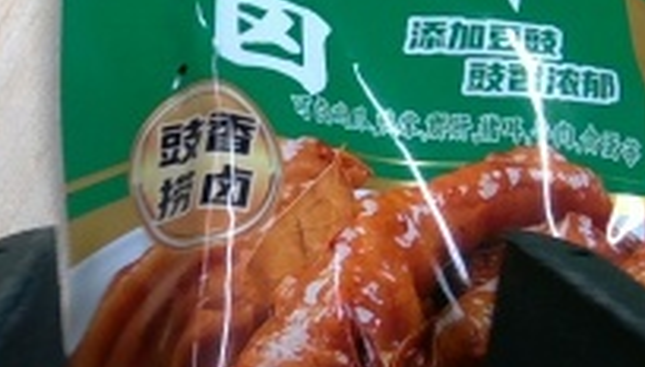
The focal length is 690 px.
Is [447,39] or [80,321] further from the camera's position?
[447,39]

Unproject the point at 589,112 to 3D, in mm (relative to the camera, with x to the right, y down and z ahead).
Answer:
(42, -11, 120)

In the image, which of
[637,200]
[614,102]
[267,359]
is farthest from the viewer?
[614,102]

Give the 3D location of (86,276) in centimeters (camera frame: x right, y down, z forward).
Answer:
(-3.1, 1.2, 8.7)

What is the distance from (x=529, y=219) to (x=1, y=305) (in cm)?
6.8

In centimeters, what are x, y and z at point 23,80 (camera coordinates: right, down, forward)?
(-5.4, -1.9, 12.0)

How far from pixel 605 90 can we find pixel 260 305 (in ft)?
0.242

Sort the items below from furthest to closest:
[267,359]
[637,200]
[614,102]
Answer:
[614,102], [637,200], [267,359]

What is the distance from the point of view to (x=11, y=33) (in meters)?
0.123

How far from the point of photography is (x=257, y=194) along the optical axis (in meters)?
0.100

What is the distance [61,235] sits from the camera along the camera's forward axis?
105 mm

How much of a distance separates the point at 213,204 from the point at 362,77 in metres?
0.033

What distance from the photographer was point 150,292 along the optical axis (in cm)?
8.2

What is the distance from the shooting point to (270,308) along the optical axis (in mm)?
80

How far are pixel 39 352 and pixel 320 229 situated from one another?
3.7 cm

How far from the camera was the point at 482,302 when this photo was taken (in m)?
0.091

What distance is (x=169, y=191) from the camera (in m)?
0.100

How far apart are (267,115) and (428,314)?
3.9 cm

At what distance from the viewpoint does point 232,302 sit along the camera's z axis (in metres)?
0.081

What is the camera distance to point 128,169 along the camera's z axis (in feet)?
0.341

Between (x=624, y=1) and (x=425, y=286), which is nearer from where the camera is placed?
(x=425, y=286)

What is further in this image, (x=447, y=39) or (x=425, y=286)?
(x=447, y=39)
